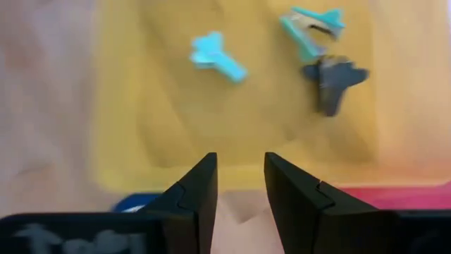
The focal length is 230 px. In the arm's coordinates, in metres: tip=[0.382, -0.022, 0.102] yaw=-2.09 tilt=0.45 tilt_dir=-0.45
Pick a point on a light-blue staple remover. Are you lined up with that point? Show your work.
Light-blue staple remover: pixel (208, 56)
Spot straight below the gripper: (239, 156)
Offset right in the picture ≈ -0.028 m
Offset up in the picture ≈ 0.087 m
Picture right, in the arm's axes = (cos(yaw), sin(yaw)) = (cos(-2.09), sin(-2.09)) = (-0.496, -0.868)
Picture up, in the arm's axes = (-sin(yaw), cos(yaw)) = (0.868, -0.496)
Move = offset right * picture right + offset up * picture up = -0.028 * (-0.496, -0.868) + 0.087 * (0.868, -0.496) = (0.089, -0.019) m
Goal = tip + move = (0.382, -0.022) + (0.089, -0.019) = (0.471, -0.041) m
Length of the move = sqrt(0.089^2 + (-0.019)^2) = 0.091 m
Lined up (within 0.02 m)? 0.091 >= 0.02, so no
